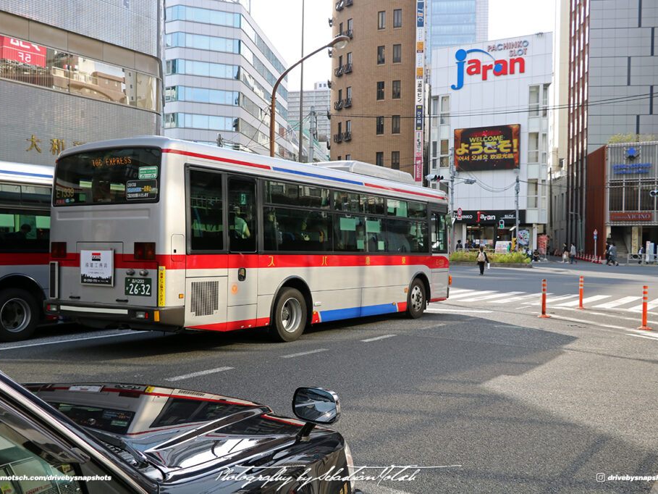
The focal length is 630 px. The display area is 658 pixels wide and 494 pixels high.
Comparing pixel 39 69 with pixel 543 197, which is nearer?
pixel 39 69

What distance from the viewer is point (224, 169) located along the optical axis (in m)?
9.16

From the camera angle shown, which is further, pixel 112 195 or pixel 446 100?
pixel 446 100

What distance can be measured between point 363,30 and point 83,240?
221 feet

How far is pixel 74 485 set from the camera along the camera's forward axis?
146cm

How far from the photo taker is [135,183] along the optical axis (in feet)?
27.9

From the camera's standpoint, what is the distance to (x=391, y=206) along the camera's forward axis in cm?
1356

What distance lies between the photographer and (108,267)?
8638 millimetres

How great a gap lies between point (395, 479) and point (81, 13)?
2005cm

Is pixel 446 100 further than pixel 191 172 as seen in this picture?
Yes

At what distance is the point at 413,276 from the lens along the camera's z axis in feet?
47.4

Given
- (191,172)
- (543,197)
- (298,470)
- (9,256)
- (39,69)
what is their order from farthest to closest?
(543,197) > (39,69) > (9,256) > (191,172) > (298,470)

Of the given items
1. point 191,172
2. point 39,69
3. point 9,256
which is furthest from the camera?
point 39,69

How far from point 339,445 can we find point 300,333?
8347 mm

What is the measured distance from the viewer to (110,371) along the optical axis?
7.57 m

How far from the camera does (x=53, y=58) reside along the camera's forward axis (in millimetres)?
19578

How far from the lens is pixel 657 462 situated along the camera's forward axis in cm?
480

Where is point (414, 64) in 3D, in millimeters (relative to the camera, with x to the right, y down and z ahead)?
(9297, -19830, 68853)

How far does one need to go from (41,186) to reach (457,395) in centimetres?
808

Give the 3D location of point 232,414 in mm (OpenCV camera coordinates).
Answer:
(-370, 639, 2398)

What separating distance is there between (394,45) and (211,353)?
6524 cm

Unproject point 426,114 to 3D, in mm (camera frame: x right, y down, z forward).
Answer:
(11566, -15732, 74892)

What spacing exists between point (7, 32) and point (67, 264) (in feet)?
41.3
